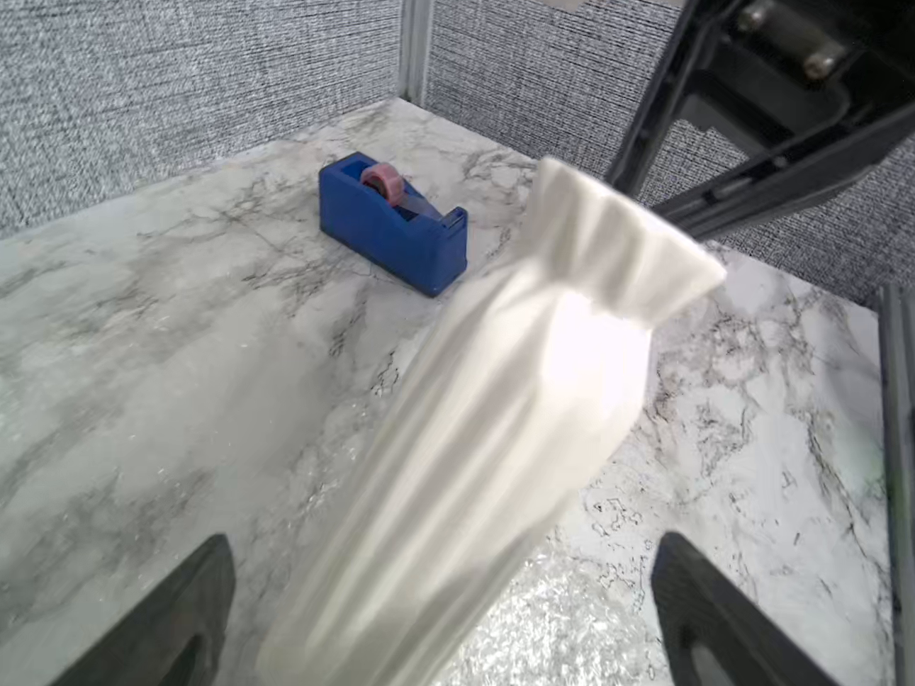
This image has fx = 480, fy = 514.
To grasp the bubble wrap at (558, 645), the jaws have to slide right.
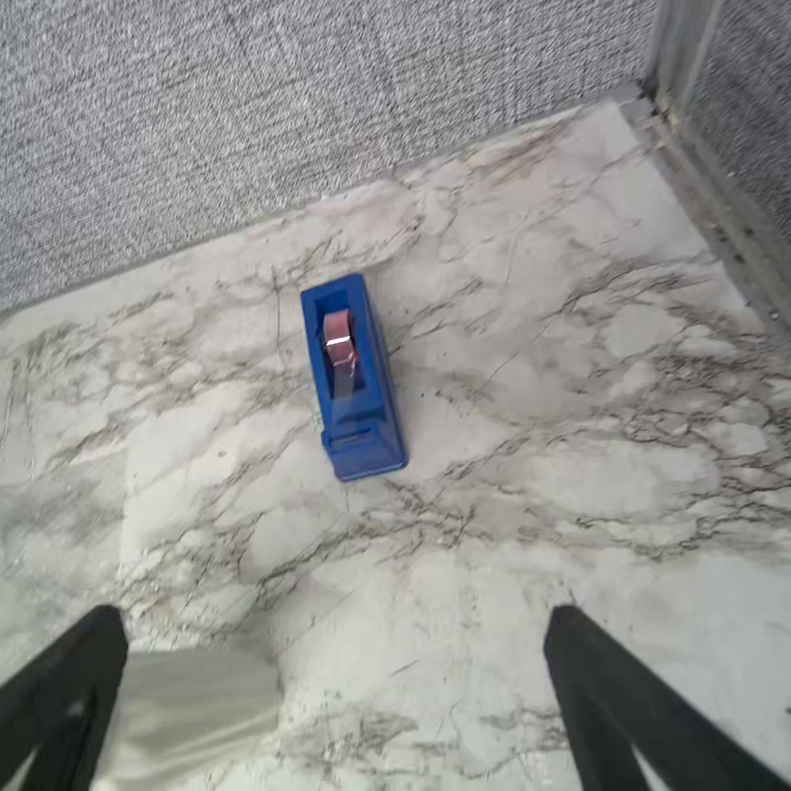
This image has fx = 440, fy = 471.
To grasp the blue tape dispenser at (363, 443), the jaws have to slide right.
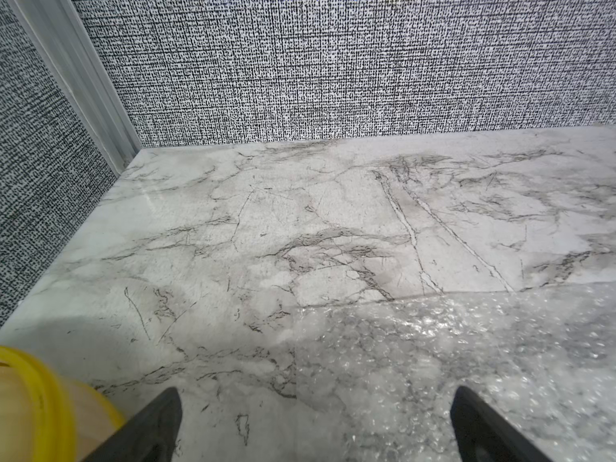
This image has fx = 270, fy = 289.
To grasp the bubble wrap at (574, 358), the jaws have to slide right.
